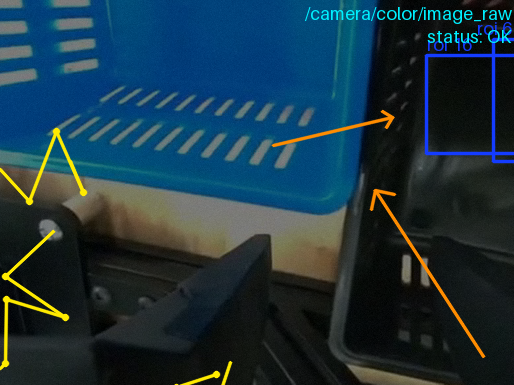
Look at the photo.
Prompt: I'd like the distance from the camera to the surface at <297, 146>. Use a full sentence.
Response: The z-distance from the camera to the surface at <297, 146> is 13.2 cm.

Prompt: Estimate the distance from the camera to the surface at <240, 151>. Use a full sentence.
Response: The camera is separated from the surface at <240, 151> by 13.3 cm.

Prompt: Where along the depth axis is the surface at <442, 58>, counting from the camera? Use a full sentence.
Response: From where the picture was taken, the surface at <442, 58> is about 13.7 cm away.

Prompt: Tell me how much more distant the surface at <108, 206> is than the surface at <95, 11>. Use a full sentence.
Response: The front-to-back separation from the surface at <95, 11> back to the surface at <108, 206> is 4.7 cm.

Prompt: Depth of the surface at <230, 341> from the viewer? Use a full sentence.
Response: Seen from the camera, the surface at <230, 341> lies at a depth of 7.0 cm.

